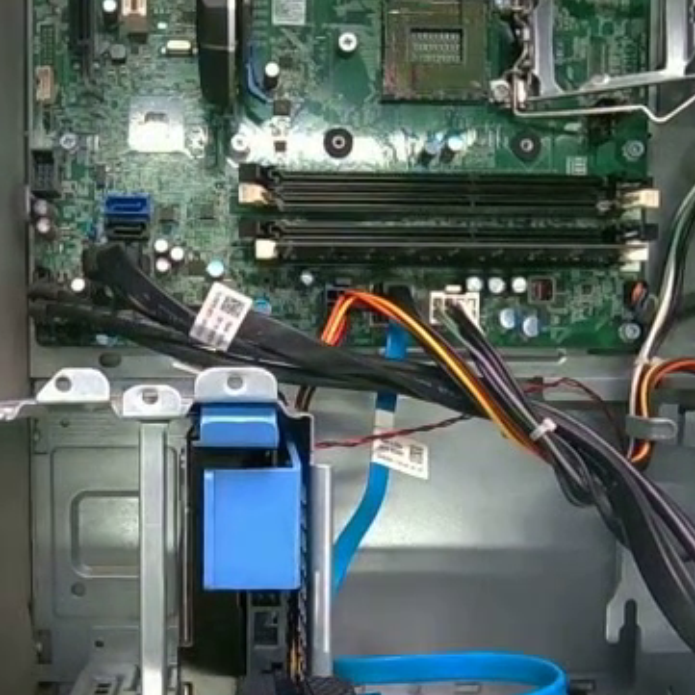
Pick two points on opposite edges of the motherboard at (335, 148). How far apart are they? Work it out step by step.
Physical span: about 24.5 cm
Edge pixels: (27, 148), (647, 148)
Span in the image = 647 - 27 = 620 px
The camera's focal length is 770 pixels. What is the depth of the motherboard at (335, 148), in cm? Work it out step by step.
Depth = focal length * physical span / span in the image = 770 * 24.5 / 620 = 30.4 cm
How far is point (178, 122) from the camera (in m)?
0.300
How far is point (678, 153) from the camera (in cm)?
31.5
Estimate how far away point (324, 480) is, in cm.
17.7
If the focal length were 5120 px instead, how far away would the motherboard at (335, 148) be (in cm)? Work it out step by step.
Depth = focal length * physical span / span in the image = 5120 * 24.5 / 620 = 202.3 cm
